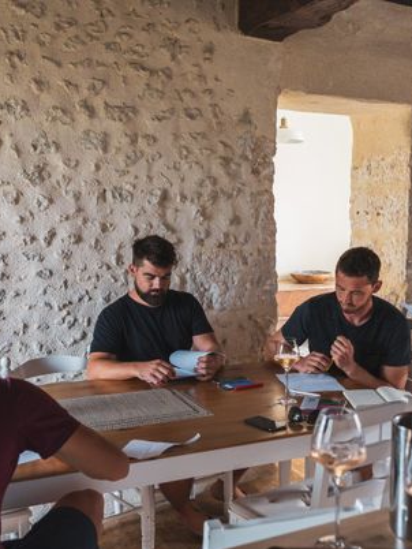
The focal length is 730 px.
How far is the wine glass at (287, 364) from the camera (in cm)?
252.5
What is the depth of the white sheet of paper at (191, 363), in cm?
276.2
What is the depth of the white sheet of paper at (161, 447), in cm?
195.9
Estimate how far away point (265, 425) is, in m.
2.211
